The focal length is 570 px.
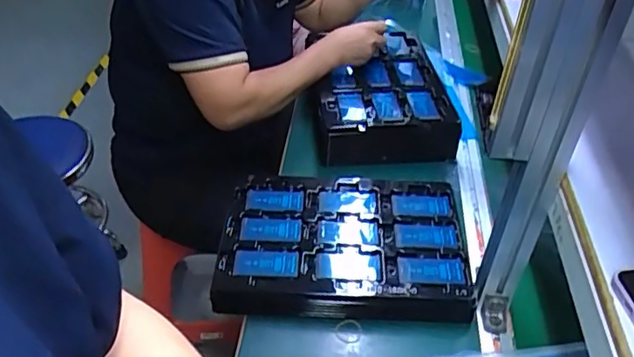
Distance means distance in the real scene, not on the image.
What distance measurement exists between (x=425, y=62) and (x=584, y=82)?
583mm

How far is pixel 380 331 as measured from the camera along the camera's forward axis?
0.733m

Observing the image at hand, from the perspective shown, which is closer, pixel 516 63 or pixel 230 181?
pixel 516 63

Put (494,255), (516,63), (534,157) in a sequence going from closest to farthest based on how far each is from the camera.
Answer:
(516,63), (534,157), (494,255)

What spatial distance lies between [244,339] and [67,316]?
473mm

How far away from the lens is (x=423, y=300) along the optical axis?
709 mm

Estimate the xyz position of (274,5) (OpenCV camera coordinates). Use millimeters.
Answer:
(-83, -334, 1109)

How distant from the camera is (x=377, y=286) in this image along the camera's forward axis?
0.720m

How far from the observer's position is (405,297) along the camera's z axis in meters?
0.706

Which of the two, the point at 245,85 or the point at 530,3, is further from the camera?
the point at 245,85

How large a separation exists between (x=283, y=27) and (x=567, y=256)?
744mm

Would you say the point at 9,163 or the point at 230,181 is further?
the point at 230,181

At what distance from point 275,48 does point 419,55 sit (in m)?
0.278

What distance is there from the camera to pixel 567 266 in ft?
1.947

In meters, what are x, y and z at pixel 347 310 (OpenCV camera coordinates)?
(0.038, 0.167, 0.721)

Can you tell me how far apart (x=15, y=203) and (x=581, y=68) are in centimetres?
46.6

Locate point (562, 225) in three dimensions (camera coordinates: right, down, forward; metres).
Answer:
(0.246, 0.047, 0.578)

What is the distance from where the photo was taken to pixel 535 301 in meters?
0.878

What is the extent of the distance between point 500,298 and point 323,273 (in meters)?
0.226

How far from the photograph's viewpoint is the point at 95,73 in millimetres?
2506

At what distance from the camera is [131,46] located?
0.988 meters

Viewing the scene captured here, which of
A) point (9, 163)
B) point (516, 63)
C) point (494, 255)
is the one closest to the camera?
point (9, 163)

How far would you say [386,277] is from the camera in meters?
0.743
